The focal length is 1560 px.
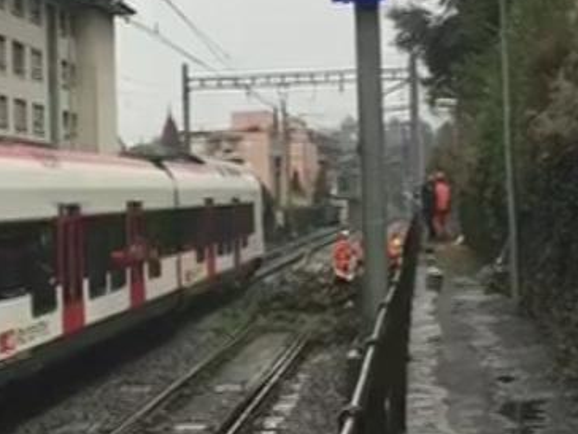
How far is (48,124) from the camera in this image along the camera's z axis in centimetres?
6251

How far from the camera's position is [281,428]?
1410 cm

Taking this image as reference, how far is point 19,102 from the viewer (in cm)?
5908

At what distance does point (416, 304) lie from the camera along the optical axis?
24.2 metres

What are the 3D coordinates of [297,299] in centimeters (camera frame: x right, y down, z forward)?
(15, 143, 2700)

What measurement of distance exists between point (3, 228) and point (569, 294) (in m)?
5.39

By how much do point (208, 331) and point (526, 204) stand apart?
5757 mm

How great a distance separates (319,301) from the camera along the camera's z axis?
2673cm

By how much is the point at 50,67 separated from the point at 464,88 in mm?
32211

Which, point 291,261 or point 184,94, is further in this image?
point 184,94

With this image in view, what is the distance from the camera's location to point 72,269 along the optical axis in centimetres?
1674

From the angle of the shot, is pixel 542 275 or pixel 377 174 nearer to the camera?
pixel 377 174

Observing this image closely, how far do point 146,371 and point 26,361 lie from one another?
4.83 meters

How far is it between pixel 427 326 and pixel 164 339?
484 centimetres

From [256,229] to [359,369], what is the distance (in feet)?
90.6

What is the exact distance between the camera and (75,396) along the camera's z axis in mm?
17214

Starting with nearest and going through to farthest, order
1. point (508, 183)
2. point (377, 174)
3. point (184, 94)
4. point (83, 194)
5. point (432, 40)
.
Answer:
point (377, 174), point (83, 194), point (508, 183), point (432, 40), point (184, 94)

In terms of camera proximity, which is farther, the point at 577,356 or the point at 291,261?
the point at 291,261

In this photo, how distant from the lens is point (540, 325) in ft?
62.3

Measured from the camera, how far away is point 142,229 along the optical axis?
68.5 ft

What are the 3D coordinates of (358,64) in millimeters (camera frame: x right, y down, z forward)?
(593, -1318, 13555)

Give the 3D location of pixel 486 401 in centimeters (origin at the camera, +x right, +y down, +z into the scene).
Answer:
(169, 158, 1350)

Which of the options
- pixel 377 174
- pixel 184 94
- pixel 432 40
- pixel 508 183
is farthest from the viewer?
pixel 184 94
